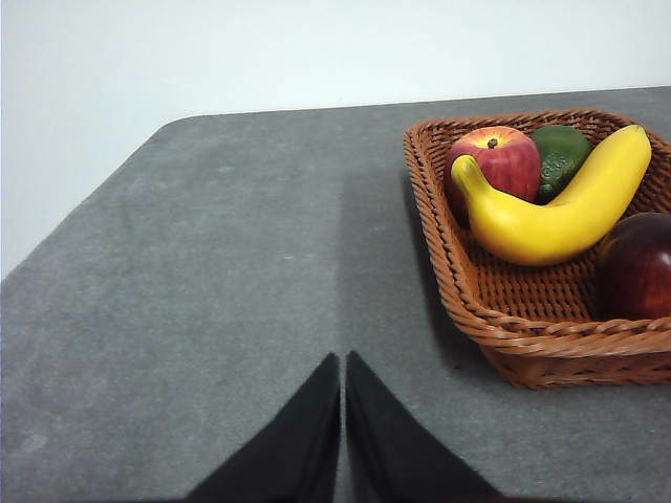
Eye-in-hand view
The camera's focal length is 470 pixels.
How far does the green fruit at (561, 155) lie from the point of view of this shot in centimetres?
roughly 36.6 cm
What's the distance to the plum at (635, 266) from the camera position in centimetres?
roughly 25.0 cm
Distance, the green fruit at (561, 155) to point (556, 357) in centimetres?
roughly 21.0 cm
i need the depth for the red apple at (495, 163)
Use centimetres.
roughly 33.0 cm
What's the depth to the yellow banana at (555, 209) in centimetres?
roughly 30.5 cm
